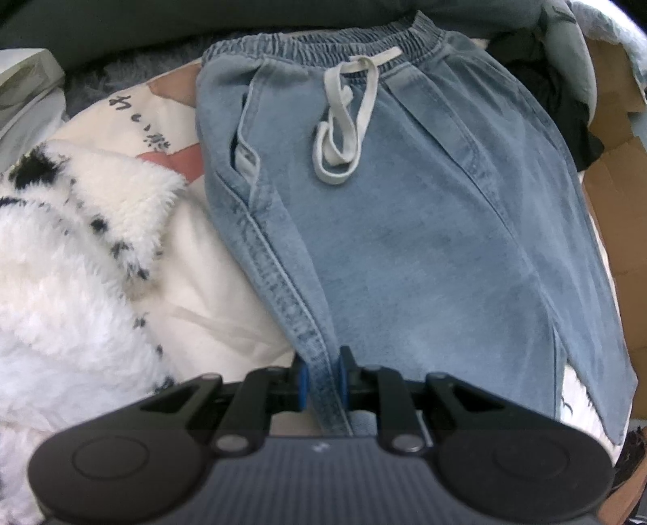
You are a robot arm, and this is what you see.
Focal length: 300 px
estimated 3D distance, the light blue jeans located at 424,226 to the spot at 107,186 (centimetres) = 20.9
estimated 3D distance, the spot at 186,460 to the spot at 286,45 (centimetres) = 24.8
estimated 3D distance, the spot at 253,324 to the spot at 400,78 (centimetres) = 23.8
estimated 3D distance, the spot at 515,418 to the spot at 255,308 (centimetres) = 13.6
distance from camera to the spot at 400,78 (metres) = 0.219
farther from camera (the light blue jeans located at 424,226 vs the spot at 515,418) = light blue jeans located at 424,226
